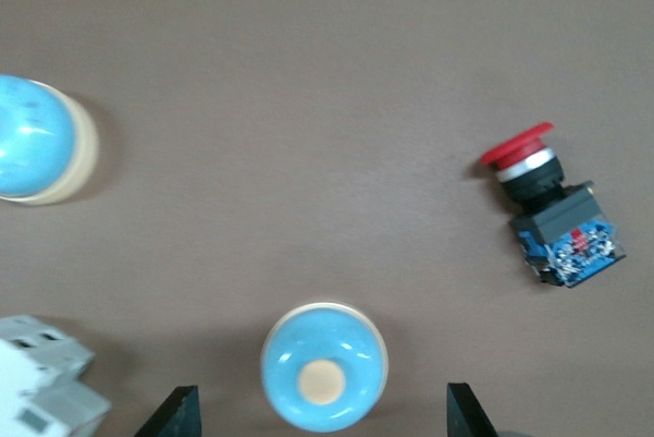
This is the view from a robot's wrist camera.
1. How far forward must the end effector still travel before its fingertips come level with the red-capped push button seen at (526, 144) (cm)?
~4.7 cm
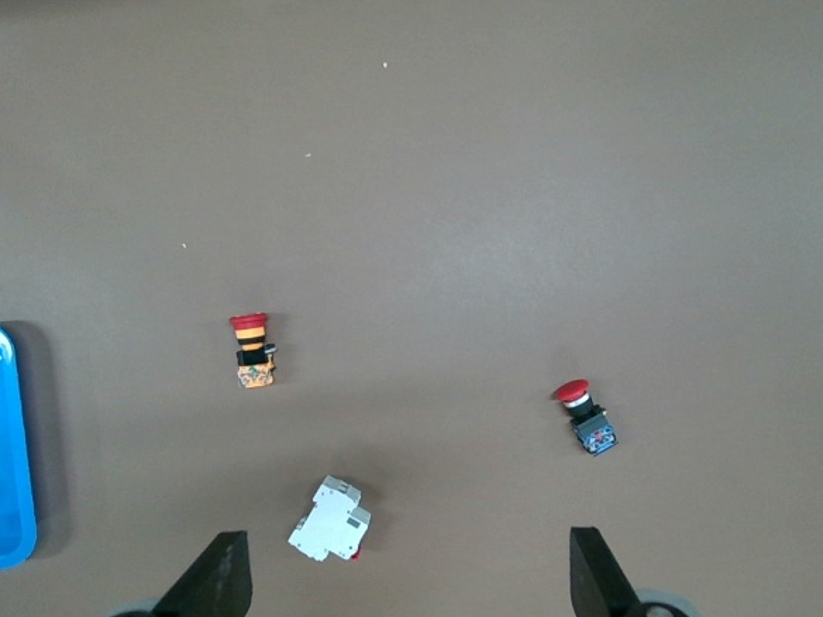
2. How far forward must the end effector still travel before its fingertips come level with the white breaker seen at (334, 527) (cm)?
~39.3 cm
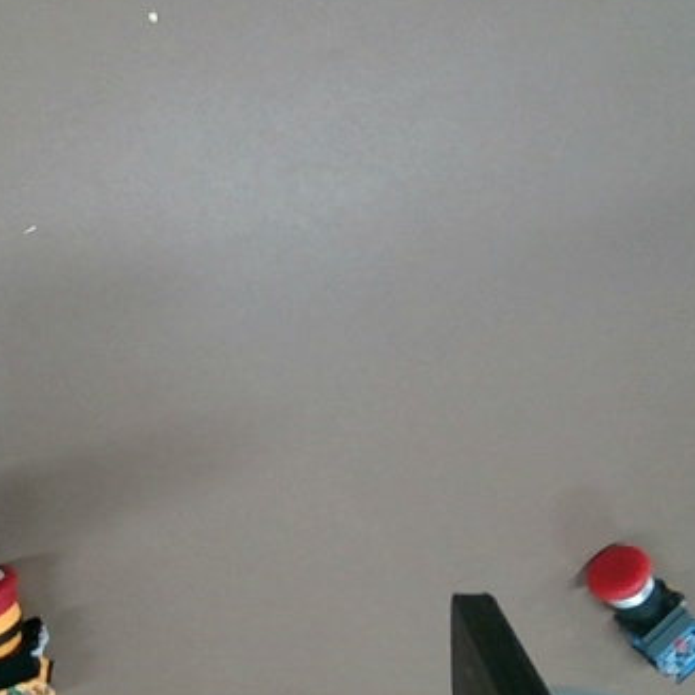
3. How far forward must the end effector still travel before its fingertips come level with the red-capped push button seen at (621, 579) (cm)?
~28.9 cm
